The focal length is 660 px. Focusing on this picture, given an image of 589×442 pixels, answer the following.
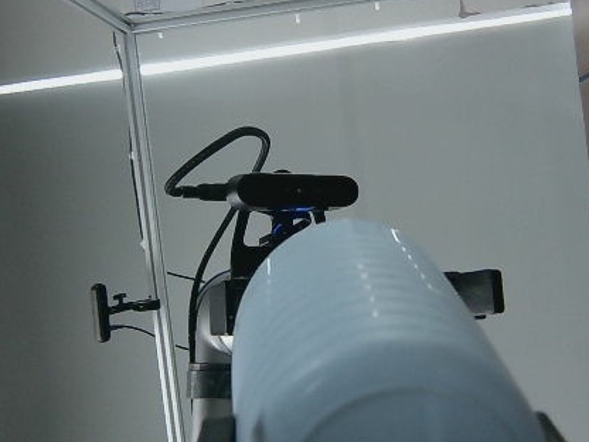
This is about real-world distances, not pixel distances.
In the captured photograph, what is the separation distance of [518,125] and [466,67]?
285mm

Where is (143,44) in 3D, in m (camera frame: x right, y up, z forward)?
(-0.318, 0.373, 1.405)

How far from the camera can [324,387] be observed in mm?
110

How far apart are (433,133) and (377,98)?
247 mm

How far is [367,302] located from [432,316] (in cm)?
1.3

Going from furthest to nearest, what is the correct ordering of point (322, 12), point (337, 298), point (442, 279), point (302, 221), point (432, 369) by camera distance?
point (322, 12) → point (302, 221) → point (442, 279) → point (337, 298) → point (432, 369)

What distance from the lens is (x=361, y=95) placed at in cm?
243.0

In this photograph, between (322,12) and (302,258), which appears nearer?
(302,258)

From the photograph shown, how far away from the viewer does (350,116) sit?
2444 millimetres

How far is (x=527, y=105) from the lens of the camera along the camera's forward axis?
2.344m

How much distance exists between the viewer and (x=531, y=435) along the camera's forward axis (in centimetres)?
11.5

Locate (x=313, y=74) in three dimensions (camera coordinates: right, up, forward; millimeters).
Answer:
(72, 547, 2447)

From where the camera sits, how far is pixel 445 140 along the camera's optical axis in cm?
240.1

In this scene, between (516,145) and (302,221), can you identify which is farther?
(516,145)

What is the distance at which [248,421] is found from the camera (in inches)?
4.84

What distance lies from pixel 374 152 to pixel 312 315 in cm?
234.5

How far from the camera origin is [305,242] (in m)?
0.176

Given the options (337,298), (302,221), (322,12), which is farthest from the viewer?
(322,12)

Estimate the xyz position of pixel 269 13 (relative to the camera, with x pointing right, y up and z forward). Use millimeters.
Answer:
(-51, 425, 1344)

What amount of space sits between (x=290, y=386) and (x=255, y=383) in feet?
0.054

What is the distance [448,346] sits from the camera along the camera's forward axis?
0.114 m

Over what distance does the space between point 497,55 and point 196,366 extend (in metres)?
2.127

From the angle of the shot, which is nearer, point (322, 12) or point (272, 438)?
point (272, 438)
